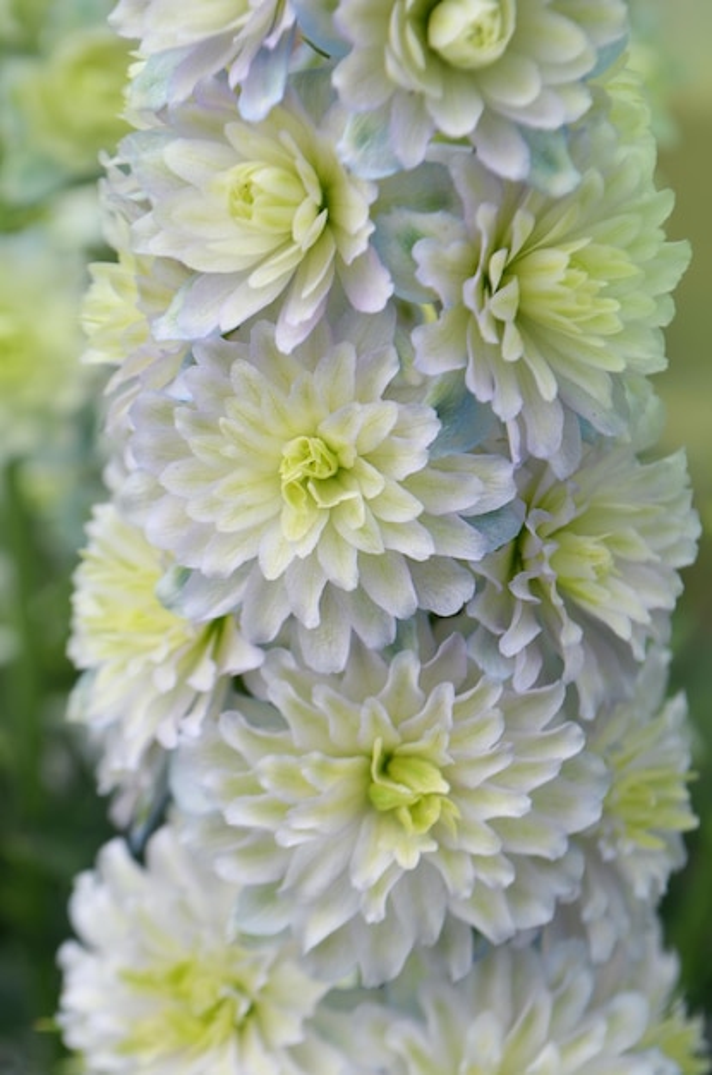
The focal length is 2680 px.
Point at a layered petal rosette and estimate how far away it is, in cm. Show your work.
Location: (397, 807)
Opposite edges: (187, 783), (599, 807)
Span in the image = √((599 - 187)² + (807 - 783)²) = 413 px
Actual span ≈ 6.2 cm
Distance from the camera = focal length × actual span / span in the image = 2680 × 6.2 / 413 = 40.2 cm
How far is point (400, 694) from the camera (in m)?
0.399
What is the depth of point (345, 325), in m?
0.384
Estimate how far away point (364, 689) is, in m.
0.402
